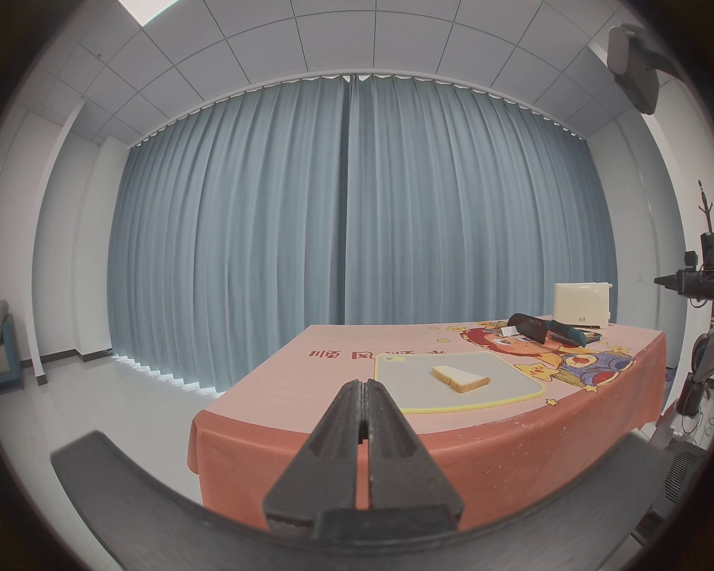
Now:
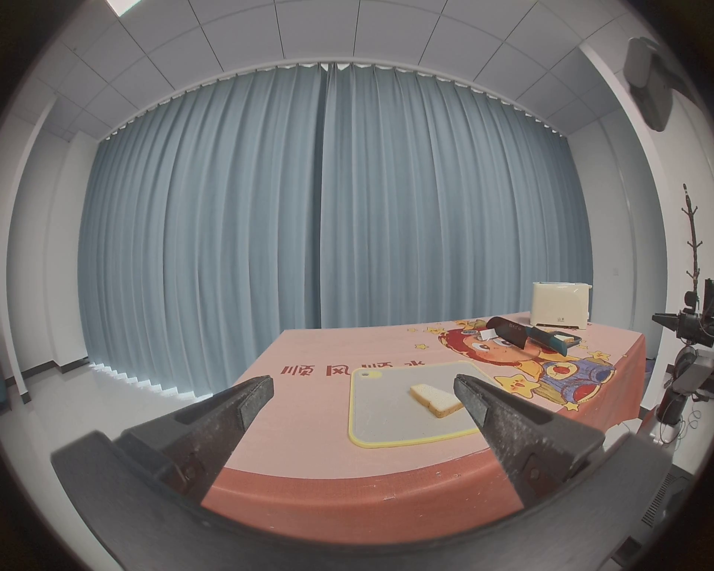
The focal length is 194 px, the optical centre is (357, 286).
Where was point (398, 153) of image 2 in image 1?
[419, 160]
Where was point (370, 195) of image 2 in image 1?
[394, 201]
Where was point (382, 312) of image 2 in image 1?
[405, 314]
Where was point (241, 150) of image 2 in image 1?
[270, 158]
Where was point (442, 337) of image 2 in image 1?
[463, 334]
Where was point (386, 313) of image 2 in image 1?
[408, 315]
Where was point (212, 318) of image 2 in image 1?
[239, 315]
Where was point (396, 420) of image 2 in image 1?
[418, 393]
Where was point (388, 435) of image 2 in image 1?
[411, 404]
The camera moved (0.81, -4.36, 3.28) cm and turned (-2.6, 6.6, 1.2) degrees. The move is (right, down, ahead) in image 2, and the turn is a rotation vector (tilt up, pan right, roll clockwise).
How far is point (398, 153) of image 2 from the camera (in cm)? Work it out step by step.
Same point in image 1: (419, 160)
Lens distortion: too large to triangulate
Depth by eye ≈ 120.4 cm
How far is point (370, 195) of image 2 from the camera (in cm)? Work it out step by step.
Same point in image 1: (394, 201)
Lens distortion: small
Corrected for the turn = (394, 201) rotated by (2.6, -6.6, -1.2) degrees = (370, 191)
Parallax in y = 191 − 195 = -4 px, too small to triangulate
Depth by eye ≈ 120.3 cm
